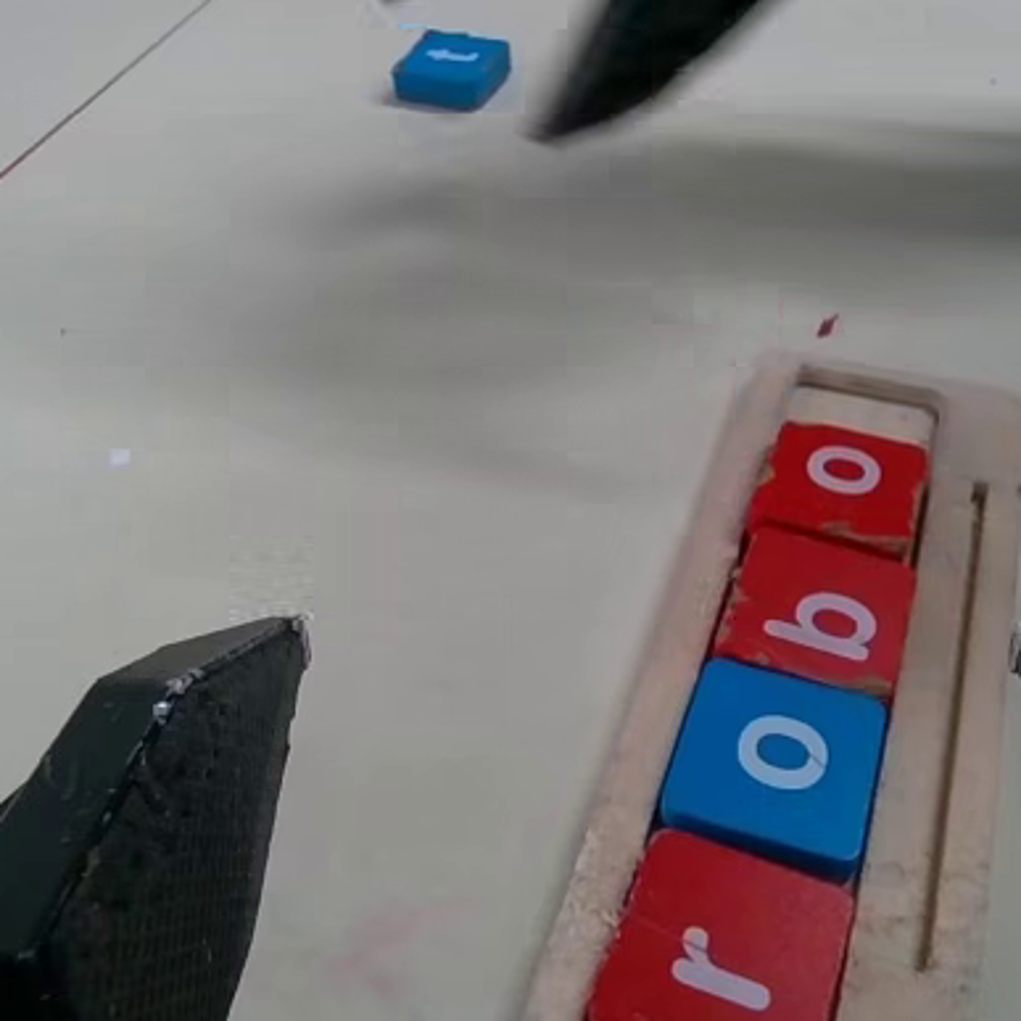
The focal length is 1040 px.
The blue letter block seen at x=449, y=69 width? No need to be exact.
~4 cm
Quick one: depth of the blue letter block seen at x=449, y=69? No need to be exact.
~33 cm
